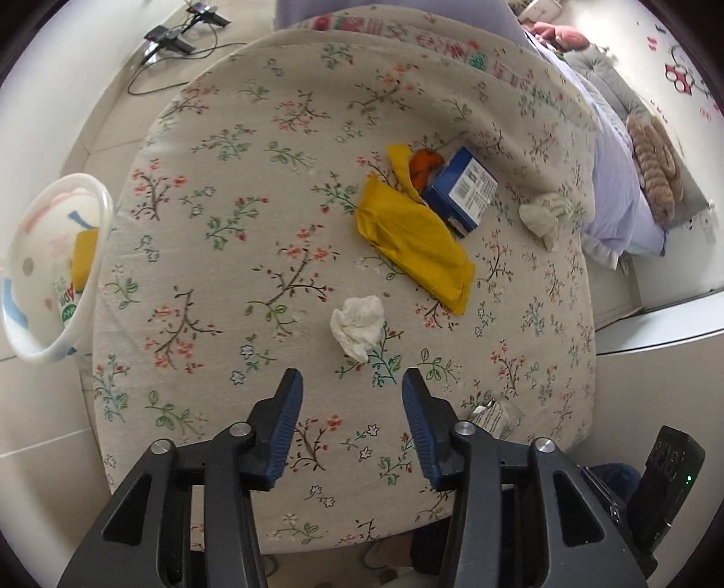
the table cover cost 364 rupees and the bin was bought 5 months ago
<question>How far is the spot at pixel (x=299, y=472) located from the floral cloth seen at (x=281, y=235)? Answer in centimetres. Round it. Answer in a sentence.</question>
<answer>The floral cloth seen at (x=281, y=235) lies at a distance from the spot at pixel (x=299, y=472) of about 17 centimeters.</answer>
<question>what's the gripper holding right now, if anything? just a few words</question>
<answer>nothing, it's empty</answer>
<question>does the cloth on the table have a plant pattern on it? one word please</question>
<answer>yes</answer>
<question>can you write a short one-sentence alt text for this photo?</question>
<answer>a black robot gripper reaches over a flowery tablecloth scattered with crumpled white bits, a yellow wrapper and a blue box.</answer>
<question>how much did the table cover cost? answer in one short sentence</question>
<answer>the table cover cost 364 rupees.</answer>
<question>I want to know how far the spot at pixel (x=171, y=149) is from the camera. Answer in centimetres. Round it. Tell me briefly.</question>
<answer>The spot at pixel (x=171, y=149) sits 18 centimeters from the camera.</answer>
